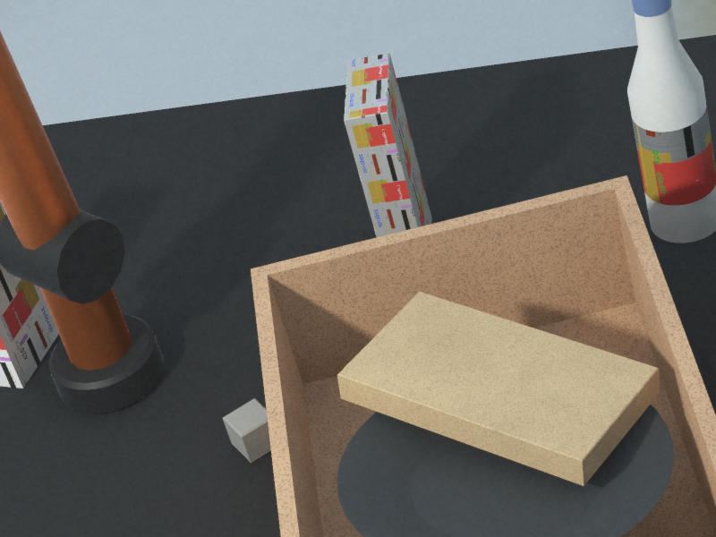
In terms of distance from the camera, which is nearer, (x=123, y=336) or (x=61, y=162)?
(x=123, y=336)

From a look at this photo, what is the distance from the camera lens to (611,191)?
5.209 ft

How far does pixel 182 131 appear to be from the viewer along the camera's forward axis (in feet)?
6.56

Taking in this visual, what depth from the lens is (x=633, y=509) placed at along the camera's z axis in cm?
136.1

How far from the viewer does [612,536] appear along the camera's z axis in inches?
52.63

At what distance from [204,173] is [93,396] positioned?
32.4 centimetres

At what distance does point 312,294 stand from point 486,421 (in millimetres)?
248

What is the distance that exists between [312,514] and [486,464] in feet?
0.46

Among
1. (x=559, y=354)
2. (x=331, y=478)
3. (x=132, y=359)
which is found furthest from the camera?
(x=132, y=359)

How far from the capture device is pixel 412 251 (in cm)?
160.2

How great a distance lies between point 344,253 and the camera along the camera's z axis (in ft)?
5.25

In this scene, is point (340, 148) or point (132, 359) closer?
point (132, 359)

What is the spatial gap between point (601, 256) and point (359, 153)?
0.690ft

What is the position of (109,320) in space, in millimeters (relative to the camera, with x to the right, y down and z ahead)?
(-201, 42, 1676)

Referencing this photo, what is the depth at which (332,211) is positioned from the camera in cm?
184.6

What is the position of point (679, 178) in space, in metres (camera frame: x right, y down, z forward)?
(0.258, -0.072, 1.664)

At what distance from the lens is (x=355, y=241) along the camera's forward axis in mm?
1806
